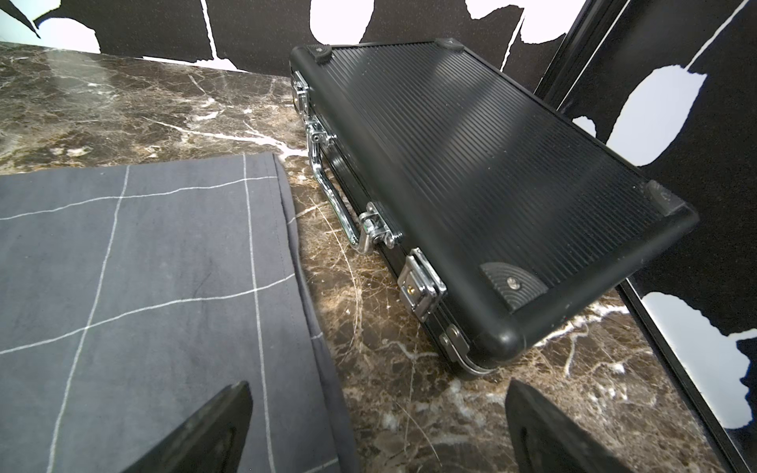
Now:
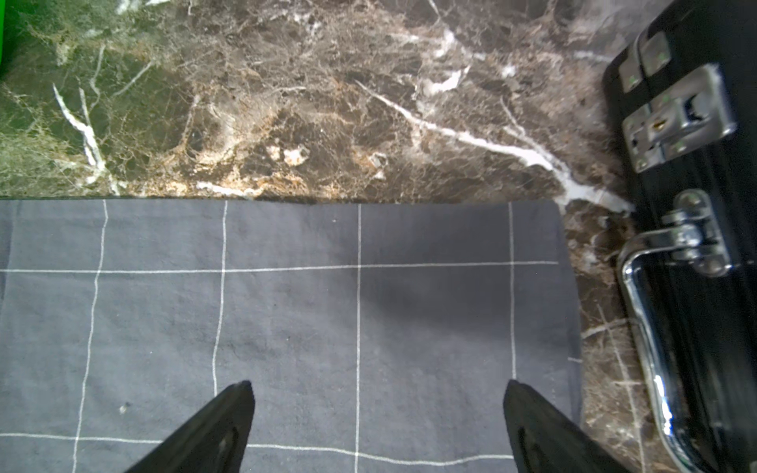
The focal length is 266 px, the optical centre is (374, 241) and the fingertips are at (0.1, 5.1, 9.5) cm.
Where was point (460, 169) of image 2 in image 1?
[215, 149]
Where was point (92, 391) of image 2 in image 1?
out of view
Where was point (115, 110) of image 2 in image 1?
out of view
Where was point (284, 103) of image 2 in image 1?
[76, 127]
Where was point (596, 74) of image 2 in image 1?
[296, 111]
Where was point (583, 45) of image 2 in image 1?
[289, 102]
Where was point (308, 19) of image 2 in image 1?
[109, 93]
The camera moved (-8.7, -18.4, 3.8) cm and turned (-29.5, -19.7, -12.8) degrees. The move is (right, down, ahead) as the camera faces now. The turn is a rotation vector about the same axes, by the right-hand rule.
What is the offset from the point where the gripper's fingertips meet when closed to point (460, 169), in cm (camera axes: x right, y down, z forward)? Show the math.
In image 1: (215, 149)
Lens distortion: small
Without the rotation = (215, 149) rotated by (29.5, 19.7, 12.8) degrees = (330, -64)
Disparity in y = -64 - 169 = -233 px
Pixels from centre = -64 - 241 = -305 px
Depth = (focal length × move down - pixels from centre × move ahead) / disparity = (266 × (-18.4) - (-305) × 3.8) / (-233) = (-4894.4 - (-1159)) / (-233) = -3735.4 / (-233) = 16.0 cm
Right of the camera ≈ 5.2 cm
Down from the camera ≈ -4.0 cm
Offset = (right, down, depth) - fingertips = (5.2, -4.0, 16.0) - (0.1, 5.1, 9.5) = (5.1, -9.1, 6.5) cm
Would closing now pinch that exact spot? no
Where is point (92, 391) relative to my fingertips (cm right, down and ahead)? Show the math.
In image 1: out of view, so can't triangulate
Depth ≈ 17.4 cm
Right of the camera ≈ -18.6 cm
Down from the camera ≈ 9.2 cm
Offset = (right, down, depth) - fingertips = (-18.6, 9.2, 17.4) - (0.1, 5.1, 9.5) = (-18.7, 4.1, 7.9) cm
Would closing now pinch that exact spot? no
